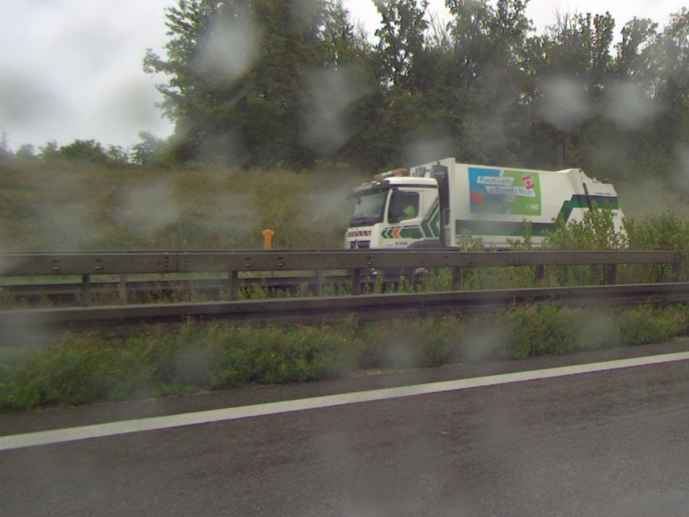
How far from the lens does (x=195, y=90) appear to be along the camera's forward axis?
47.8 metres

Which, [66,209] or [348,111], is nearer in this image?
[66,209]

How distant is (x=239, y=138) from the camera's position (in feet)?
154

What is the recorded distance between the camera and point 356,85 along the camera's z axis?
52.9 metres

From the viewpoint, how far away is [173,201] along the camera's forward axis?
31.7 m

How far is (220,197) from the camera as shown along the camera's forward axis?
34469 mm

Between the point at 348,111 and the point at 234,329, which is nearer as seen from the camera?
the point at 234,329

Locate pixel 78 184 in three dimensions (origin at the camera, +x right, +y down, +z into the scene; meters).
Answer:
(-12.26, -3.41, 32.99)

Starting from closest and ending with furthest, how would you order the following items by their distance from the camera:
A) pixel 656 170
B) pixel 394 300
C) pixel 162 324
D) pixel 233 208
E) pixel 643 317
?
pixel 162 324 < pixel 394 300 < pixel 643 317 < pixel 233 208 < pixel 656 170

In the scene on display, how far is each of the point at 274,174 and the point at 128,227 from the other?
35.2ft

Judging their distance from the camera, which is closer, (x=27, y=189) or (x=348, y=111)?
(x=27, y=189)

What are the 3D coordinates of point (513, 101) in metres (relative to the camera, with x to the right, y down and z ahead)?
(18.39, -16.54, 68.72)

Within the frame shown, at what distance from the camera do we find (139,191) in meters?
33.6

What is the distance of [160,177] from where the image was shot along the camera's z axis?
1406 inches

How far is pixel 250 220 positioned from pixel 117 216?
5.73 m

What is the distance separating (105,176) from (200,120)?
1430cm

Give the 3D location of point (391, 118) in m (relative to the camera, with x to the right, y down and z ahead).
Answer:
(3.74, -10.53, 50.75)

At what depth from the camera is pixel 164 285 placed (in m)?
8.90

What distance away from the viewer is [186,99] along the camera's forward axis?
1993 inches

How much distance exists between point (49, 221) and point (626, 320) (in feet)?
86.3

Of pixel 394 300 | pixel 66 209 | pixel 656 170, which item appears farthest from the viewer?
pixel 656 170

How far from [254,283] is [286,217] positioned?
2488cm

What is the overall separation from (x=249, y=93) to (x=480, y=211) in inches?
1192
